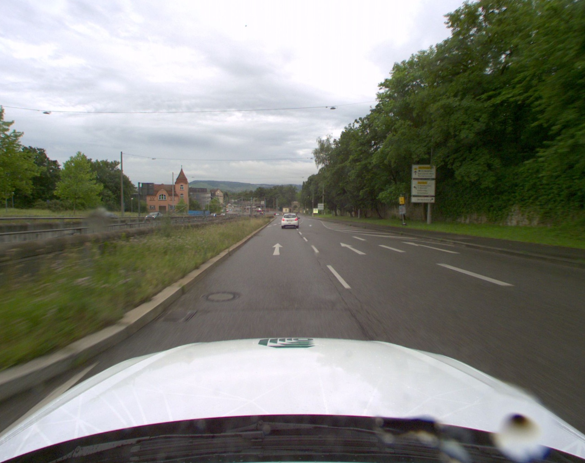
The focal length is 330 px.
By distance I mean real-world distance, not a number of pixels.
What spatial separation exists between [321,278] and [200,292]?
9.05 ft

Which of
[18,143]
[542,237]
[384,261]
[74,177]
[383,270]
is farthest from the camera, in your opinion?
[74,177]

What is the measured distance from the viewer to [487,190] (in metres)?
24.8

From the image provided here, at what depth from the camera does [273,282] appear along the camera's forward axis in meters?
7.37

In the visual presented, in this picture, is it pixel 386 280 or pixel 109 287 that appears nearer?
pixel 109 287

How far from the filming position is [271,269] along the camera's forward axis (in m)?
8.90

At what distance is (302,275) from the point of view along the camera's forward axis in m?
8.18

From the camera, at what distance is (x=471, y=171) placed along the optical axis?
23.1 m

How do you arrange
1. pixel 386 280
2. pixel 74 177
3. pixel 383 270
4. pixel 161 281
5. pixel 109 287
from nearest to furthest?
pixel 109 287 < pixel 161 281 < pixel 386 280 < pixel 383 270 < pixel 74 177

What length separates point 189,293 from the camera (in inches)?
249

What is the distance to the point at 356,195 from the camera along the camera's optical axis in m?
49.9

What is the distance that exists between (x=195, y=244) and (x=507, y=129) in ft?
112

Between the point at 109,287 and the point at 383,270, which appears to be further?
the point at 383,270

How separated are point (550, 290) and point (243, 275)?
6.12 m

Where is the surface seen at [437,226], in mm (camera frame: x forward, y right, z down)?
(23500, 9971, -357)

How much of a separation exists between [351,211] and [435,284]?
58.3 metres

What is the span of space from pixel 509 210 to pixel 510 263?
1609 cm

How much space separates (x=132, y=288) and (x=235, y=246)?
8.32m

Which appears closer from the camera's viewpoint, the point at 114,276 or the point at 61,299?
the point at 61,299

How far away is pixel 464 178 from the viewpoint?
1116 inches

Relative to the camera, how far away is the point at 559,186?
18.7 metres

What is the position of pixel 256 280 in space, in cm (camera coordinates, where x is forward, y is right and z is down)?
(757, -82, 107)

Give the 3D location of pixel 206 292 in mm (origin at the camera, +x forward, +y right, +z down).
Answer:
(6515, -1678, 1161)
